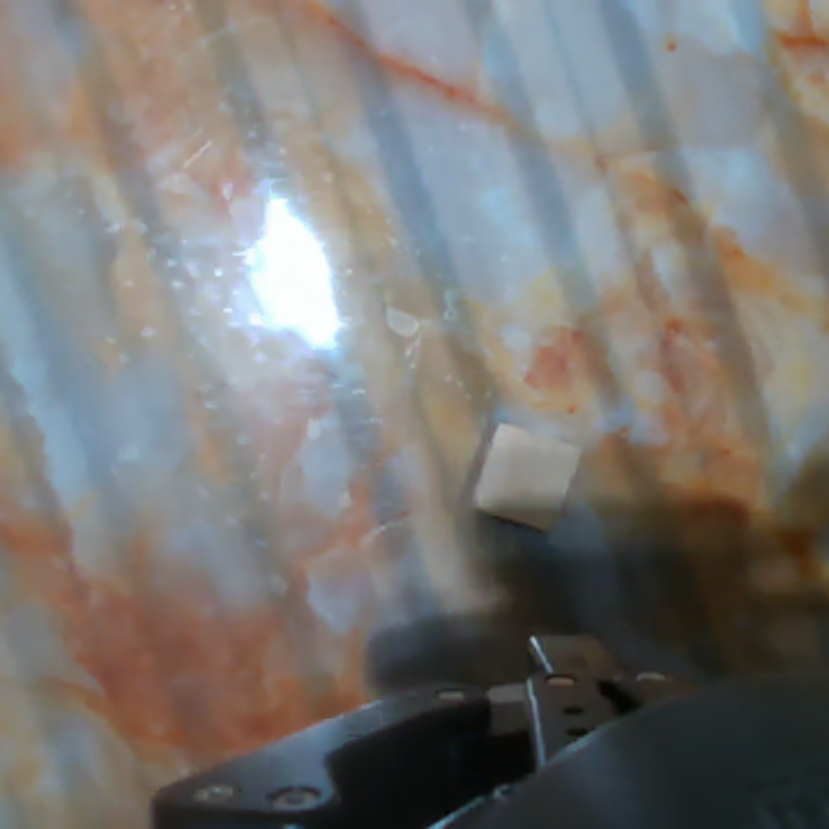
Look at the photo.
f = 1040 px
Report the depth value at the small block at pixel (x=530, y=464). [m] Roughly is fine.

~0.35 meters

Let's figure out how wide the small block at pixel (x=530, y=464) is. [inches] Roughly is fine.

~1 inch

